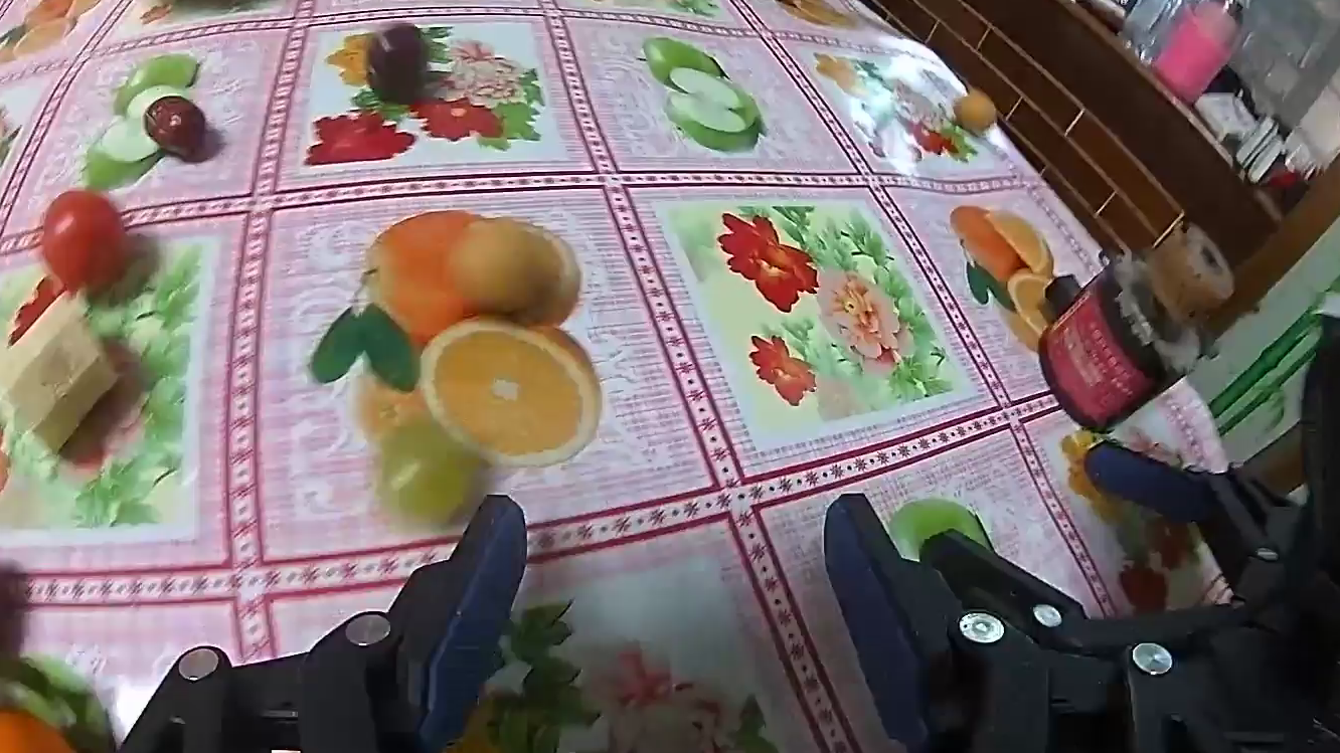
the orange at (511, 391) depth (centimeters) ... 16
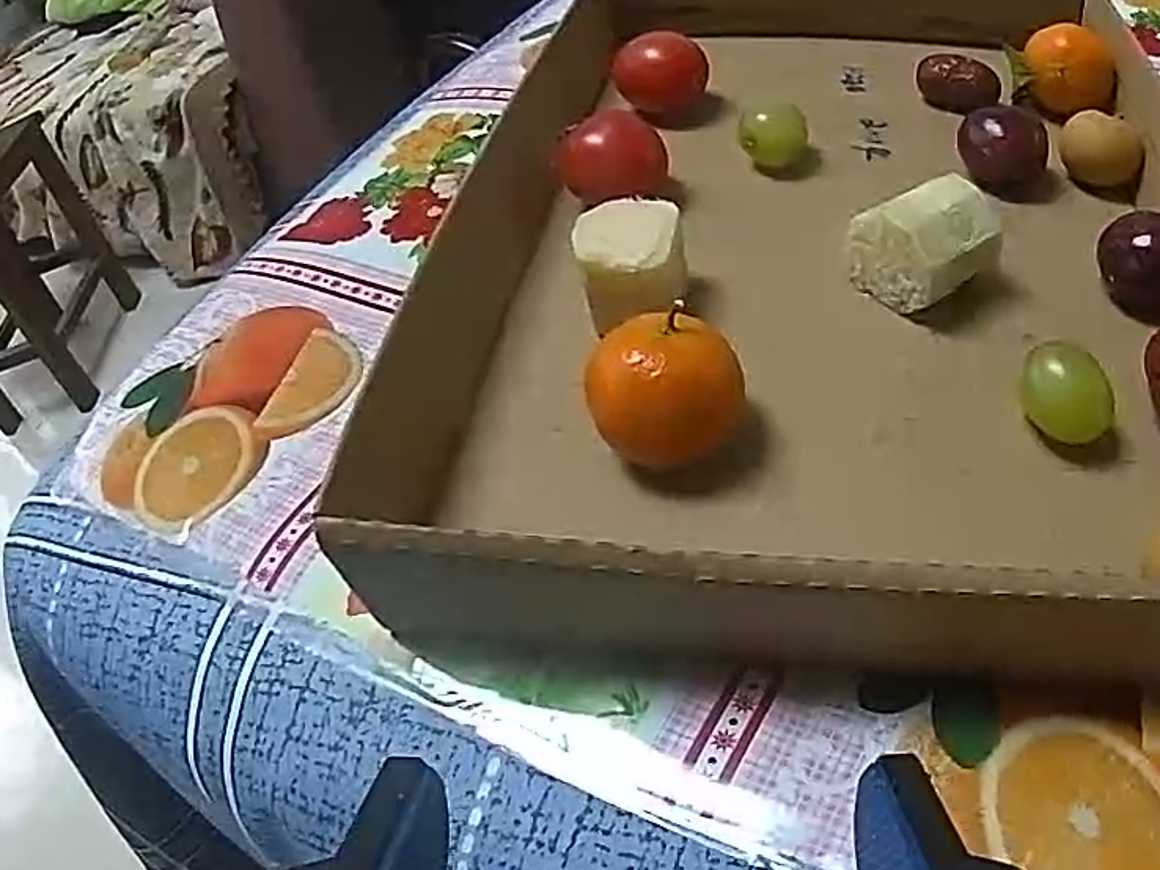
the orange at (665, 387) depth (centimeters) ... 21
